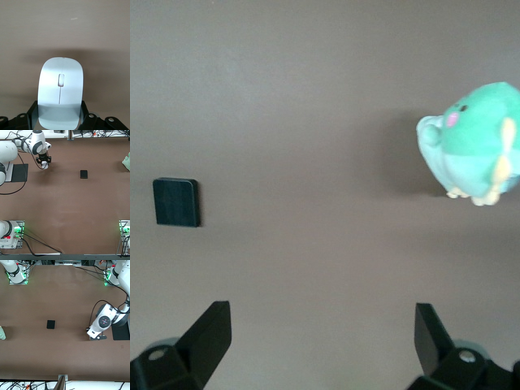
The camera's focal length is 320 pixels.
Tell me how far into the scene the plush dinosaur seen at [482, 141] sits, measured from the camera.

The camera's distance to the plush dinosaur seen at [482, 141] comes out to 315 mm.

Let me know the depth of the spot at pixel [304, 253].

From the lens, the spot at pixel [304, 253] is about 558 mm away.

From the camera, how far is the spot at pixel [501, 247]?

The distance from the camera to the spot at pixel [501, 247] is 506 mm.

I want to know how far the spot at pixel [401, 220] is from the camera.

The spot at pixel [401, 220] is at a depth of 520 mm.

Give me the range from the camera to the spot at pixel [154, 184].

The range from the camera to the spot at pixel [154, 184] is 551 mm.

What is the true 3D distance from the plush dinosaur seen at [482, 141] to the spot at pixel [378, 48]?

The spot at pixel [378, 48] lies at a distance from the plush dinosaur seen at [482, 141] of about 237 mm.

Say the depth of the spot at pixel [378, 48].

The spot at pixel [378, 48] is at a depth of 465 mm.

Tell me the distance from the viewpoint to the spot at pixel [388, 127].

The depth of the spot at pixel [388, 127] is 489 mm.

